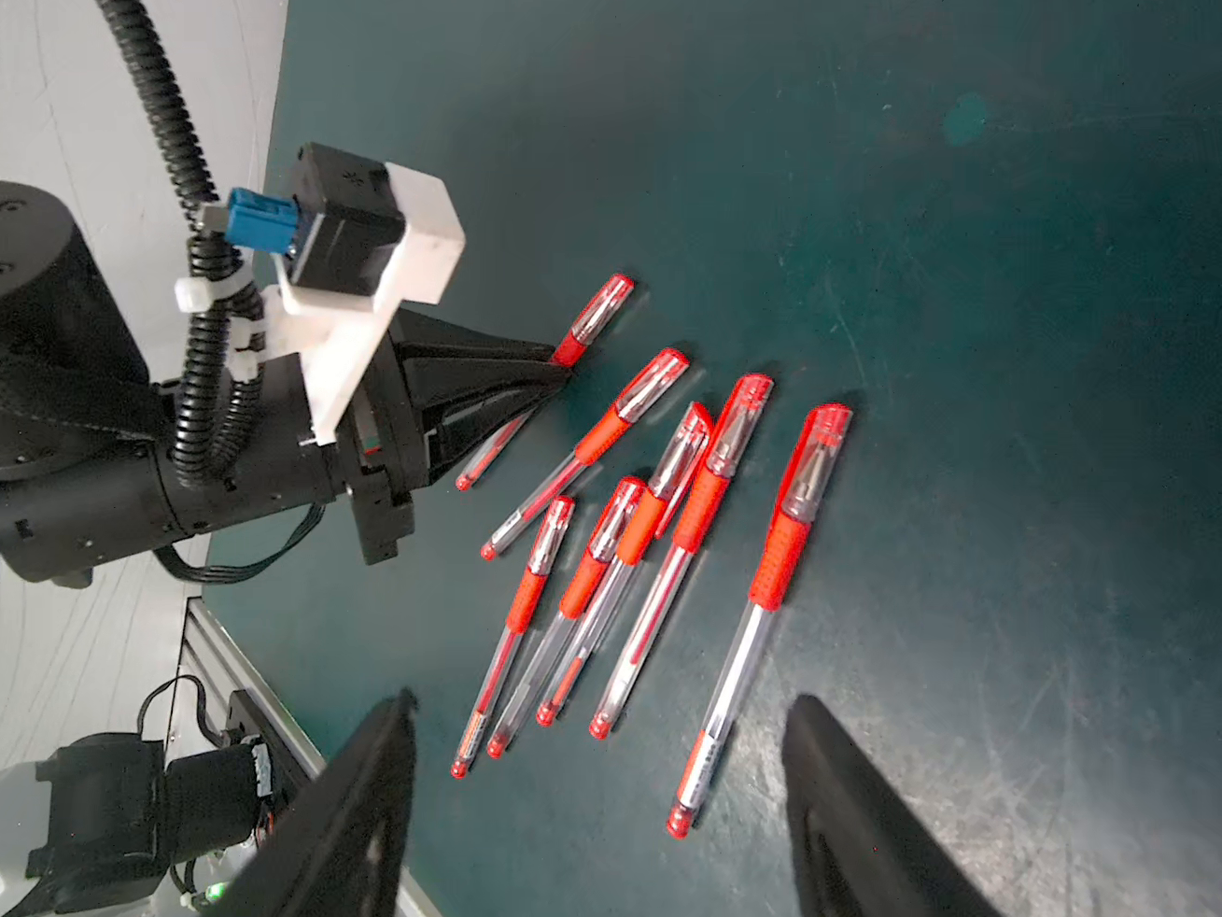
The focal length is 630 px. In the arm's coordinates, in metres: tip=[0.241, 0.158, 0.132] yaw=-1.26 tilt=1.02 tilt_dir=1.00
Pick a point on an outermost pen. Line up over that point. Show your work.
Outermost pen: at (555, 519)
Where the gripper would land: (903, 655)
Error right in the image ≈ -0.139 m
Error up in the image ≈ 0.041 m
Image right, in the arm's axes = (cos(yaw), sin(yaw)) = (cos(-1.26), sin(-1.26)) = (0.306, -0.952)
Image up, in the arm's axes = (-sin(yaw), cos(yaw)) = (0.952, 0.306)
Move = error right × image right + error up × image up = -0.139 × (0.306, -0.952) + 0.041 × (0.952, 0.306) = (-0.004, 0.145) m
Target = tip + move = (0.241, 0.158) + (-0.004, 0.145) = (0.237, 0.303) m
Length of the move = √((-0.004)² + 0.145²) = 0.145 m
Lined up before moving (within 0.02 m)? 0.145 ≥ 0.02, so no
